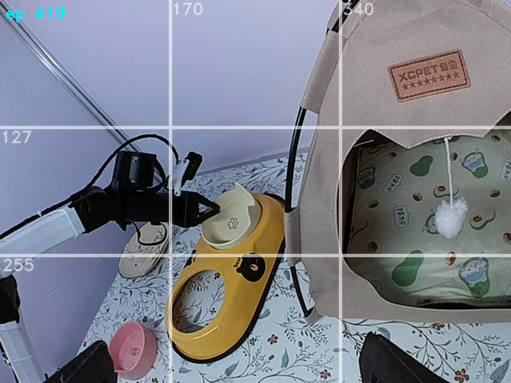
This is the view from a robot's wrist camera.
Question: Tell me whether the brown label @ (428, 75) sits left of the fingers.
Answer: no

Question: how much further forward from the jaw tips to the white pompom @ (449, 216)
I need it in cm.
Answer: approximately 15.6 cm

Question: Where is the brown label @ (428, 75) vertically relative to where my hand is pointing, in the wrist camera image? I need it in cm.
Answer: 10.3 cm up

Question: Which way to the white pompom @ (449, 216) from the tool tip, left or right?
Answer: right

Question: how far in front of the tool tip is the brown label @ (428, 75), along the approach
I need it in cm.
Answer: approximately 14.7 cm

